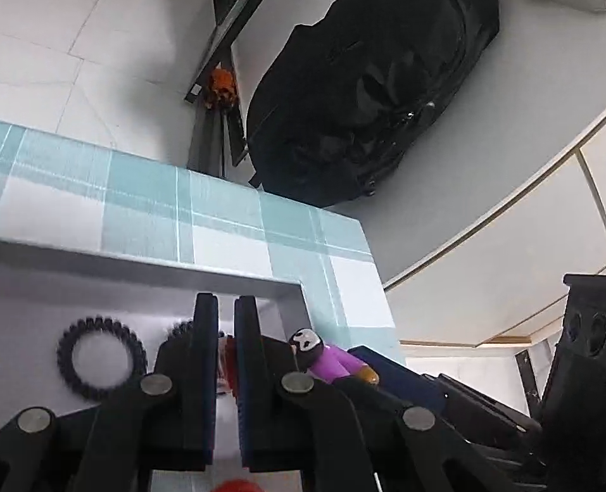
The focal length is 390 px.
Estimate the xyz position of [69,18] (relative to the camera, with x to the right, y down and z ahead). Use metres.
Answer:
(-0.719, -0.734, 0.930)

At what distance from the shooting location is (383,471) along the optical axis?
0.243 feet

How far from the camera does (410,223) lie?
560 millimetres

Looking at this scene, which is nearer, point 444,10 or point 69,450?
point 69,450

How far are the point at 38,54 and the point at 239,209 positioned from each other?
91.5cm

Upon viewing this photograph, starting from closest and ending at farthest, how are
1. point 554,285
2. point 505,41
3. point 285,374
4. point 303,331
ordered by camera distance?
point 285,374 < point 303,331 < point 505,41 < point 554,285

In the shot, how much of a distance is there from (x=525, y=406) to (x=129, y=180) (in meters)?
1.97

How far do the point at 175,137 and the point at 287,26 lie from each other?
45.5cm

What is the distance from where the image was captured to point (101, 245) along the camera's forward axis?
0.754 feet

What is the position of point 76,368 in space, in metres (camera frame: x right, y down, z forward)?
(-0.117, 0.069, 0.176)

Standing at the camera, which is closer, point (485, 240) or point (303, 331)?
point (303, 331)

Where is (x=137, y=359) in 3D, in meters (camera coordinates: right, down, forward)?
(-0.091, 0.067, 0.201)

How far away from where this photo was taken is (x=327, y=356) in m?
0.15

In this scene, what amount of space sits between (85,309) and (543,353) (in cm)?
201.1

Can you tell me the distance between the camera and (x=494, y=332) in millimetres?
1091

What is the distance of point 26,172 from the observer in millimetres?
212

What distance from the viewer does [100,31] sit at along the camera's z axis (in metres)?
1.00

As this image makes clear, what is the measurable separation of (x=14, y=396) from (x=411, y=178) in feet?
1.80

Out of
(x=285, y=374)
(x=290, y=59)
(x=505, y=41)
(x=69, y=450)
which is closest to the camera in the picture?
(x=69, y=450)

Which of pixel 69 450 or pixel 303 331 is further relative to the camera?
pixel 303 331

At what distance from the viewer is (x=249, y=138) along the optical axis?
63.1 cm

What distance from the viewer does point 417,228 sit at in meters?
0.55

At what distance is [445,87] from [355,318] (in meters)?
0.31
